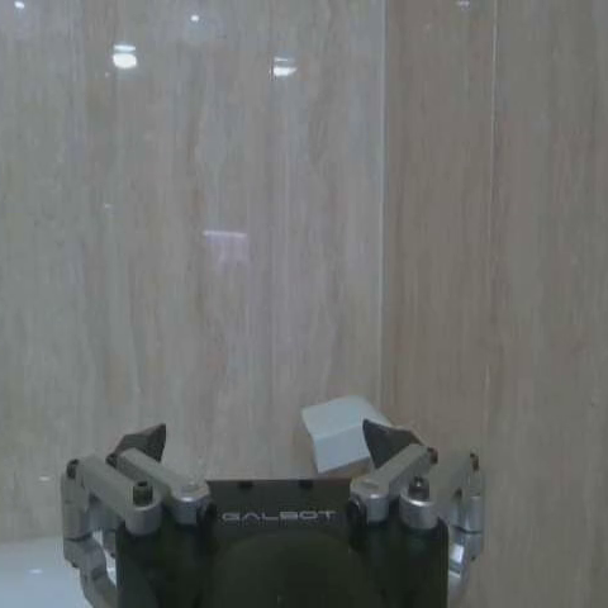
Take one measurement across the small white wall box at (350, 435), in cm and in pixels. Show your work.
Physical span: about 8.9 cm
Opposite edges: (340, 397), (357, 461)
Apparent span = sqrt((357 - 340)^2 + (461 - 397)^2) = 66 px
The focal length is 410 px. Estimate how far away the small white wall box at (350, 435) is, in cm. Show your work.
Depth = focal length * physical span / apparent span = 410 * 8.9 / 66 = 55.3 cm
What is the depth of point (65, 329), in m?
0.603
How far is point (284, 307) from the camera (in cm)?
64.4
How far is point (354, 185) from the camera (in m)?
0.657
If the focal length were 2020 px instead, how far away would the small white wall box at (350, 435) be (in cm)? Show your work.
Depth = focal length * physical span / apparent span = 2020 * 8.9 / 66 = 272.4 cm
